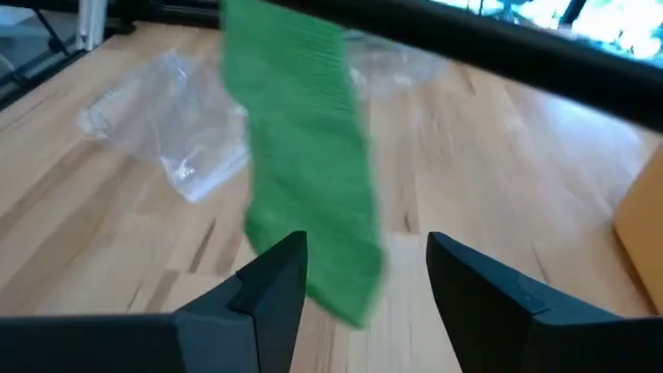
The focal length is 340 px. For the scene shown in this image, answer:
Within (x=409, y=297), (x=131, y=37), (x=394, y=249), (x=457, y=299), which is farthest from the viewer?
(x=131, y=37)

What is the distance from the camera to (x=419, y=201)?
28.5cm

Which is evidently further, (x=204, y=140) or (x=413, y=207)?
(x=204, y=140)

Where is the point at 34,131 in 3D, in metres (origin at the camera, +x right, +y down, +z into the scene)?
(-0.284, -0.054, 0.311)

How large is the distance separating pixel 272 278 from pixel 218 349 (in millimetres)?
27

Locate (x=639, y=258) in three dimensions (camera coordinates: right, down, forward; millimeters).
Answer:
(218, 50, 240)

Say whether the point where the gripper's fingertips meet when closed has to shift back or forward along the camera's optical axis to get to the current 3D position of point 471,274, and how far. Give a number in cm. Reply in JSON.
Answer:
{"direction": "back", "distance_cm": 3.3}

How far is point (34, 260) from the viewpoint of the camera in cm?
22.0

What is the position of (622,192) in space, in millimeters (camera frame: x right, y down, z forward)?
(268, 3, 314)

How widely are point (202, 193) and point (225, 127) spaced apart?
86 millimetres

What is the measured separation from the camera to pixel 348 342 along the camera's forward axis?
200mm

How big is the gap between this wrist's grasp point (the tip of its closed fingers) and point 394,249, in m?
0.146

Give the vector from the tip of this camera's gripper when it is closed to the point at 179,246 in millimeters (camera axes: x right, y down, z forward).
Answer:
(-123, 22, 127)

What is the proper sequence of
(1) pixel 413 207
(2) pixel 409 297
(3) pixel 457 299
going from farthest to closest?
(1) pixel 413 207 → (2) pixel 409 297 → (3) pixel 457 299

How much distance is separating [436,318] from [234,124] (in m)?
0.252

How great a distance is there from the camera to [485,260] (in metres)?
0.083

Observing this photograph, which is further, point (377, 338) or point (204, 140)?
point (204, 140)

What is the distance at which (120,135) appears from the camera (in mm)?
315

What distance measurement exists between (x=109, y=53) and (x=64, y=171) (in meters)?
0.228

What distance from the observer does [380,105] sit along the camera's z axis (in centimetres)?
38.6

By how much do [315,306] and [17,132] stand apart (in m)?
0.324

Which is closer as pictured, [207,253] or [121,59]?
[207,253]

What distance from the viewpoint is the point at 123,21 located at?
0.477m

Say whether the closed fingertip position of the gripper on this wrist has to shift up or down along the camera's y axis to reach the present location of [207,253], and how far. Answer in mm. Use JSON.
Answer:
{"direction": "down", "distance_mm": 26}

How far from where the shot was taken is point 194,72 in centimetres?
38.5

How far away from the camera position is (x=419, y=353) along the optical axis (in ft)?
0.650

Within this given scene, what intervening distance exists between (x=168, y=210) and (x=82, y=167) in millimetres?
97
